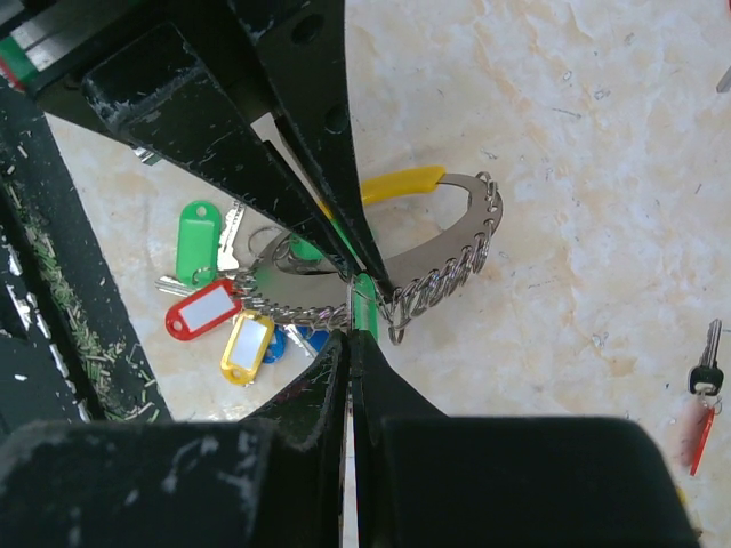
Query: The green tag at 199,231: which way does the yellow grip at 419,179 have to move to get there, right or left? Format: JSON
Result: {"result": "left"}
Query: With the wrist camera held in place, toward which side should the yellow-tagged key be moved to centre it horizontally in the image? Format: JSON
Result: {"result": "right"}
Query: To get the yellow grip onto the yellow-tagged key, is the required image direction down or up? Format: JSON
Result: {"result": "down"}
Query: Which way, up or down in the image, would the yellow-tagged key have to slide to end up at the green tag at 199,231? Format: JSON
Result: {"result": "up"}
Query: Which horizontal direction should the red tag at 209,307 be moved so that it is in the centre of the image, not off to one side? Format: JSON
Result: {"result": "right"}
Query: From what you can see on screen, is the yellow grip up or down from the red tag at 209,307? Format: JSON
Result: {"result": "up"}
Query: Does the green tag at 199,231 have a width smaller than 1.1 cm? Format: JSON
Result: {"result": false}
